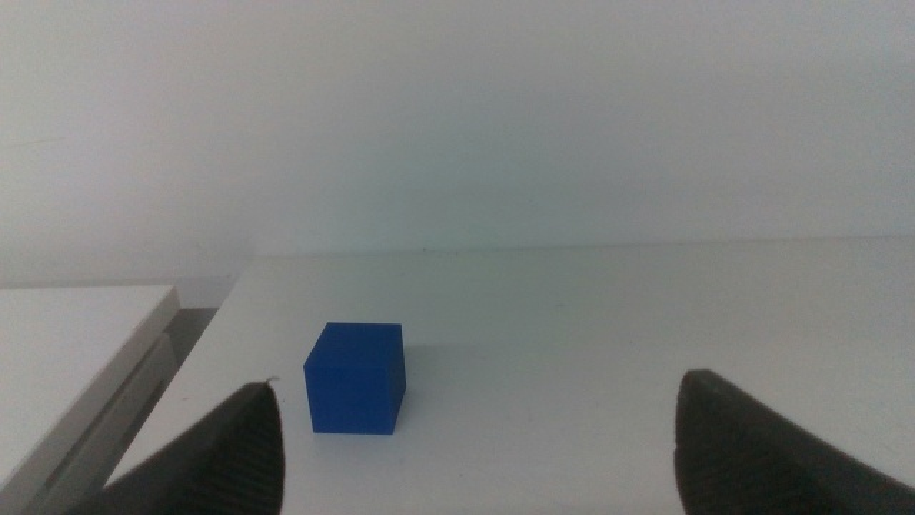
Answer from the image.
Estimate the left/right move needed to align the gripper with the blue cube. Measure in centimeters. Left 6.5 cm.
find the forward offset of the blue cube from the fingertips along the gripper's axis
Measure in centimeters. 23.2 cm.
